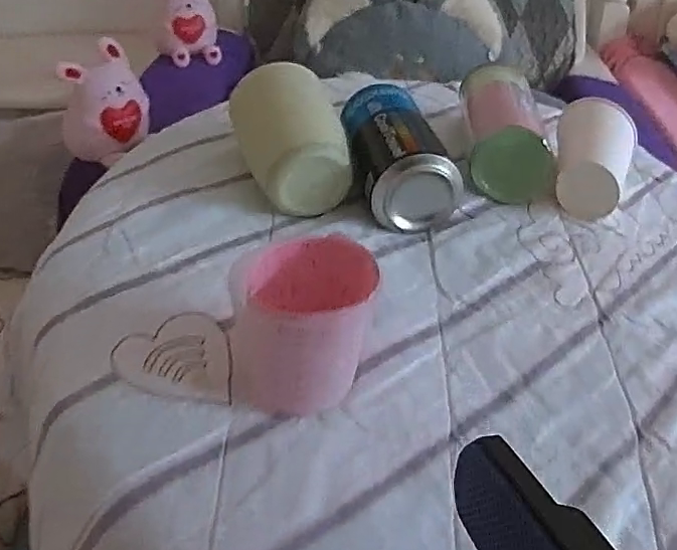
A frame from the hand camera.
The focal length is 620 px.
Pixel x=531, y=333 is how far from the camera in millimetres?
about 361 mm
What's the 3D distance pixel x=427, y=245 to pixel x=436, y=325 in millimetres?
about 77 mm
Judge whether pixel x=472, y=176 lies more than 200 mm away from the camera.
yes
